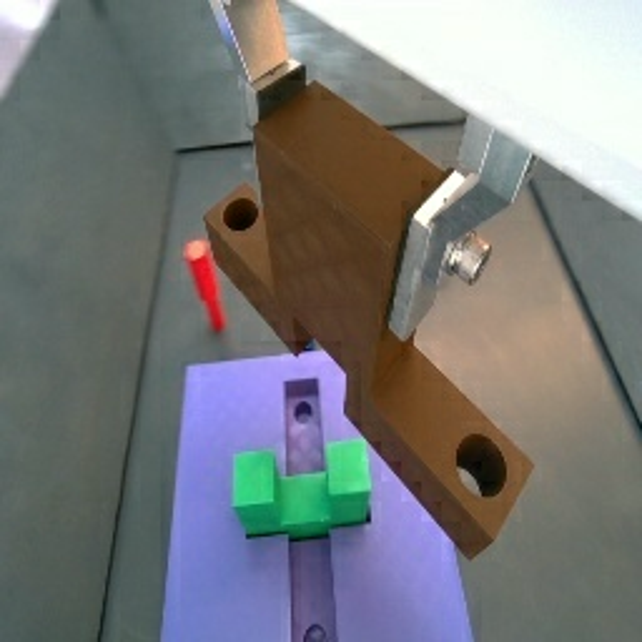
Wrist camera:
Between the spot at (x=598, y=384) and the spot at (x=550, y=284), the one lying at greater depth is the spot at (x=550, y=284).
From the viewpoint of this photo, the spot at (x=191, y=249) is 40.8 centimeters away.
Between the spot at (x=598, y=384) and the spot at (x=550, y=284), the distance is 11.0 centimeters.
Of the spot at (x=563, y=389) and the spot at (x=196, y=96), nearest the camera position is the spot at (x=563, y=389).
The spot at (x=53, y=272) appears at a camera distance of 41.7 centimeters.
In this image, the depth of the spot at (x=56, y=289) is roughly 41.2 centimeters.
